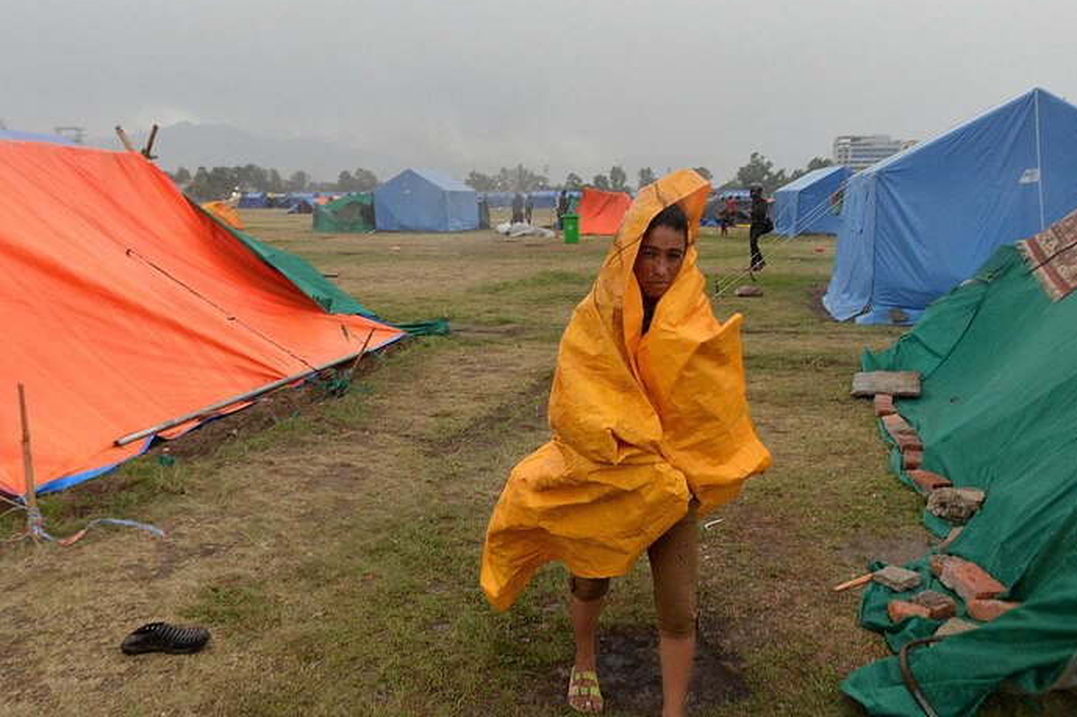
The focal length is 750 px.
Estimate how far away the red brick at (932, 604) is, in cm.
286.3
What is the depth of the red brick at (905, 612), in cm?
287.9
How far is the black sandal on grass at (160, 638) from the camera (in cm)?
277.3
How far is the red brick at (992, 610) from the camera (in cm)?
273.3
